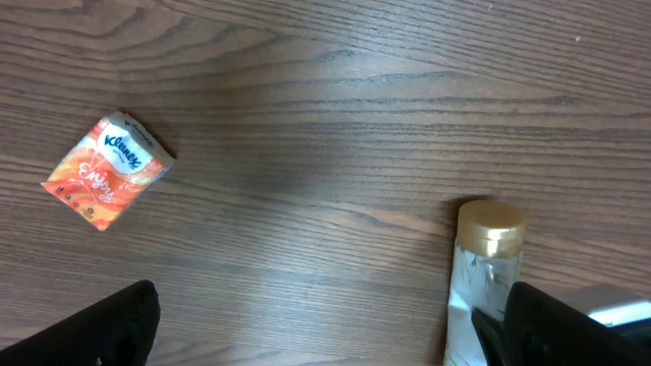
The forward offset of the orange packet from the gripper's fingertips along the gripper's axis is 14.2 centimeters.
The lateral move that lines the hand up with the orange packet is 14.7 centimeters left.
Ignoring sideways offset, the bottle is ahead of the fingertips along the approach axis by 14.7 centimeters.
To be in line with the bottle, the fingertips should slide 12.9 centimeters right.
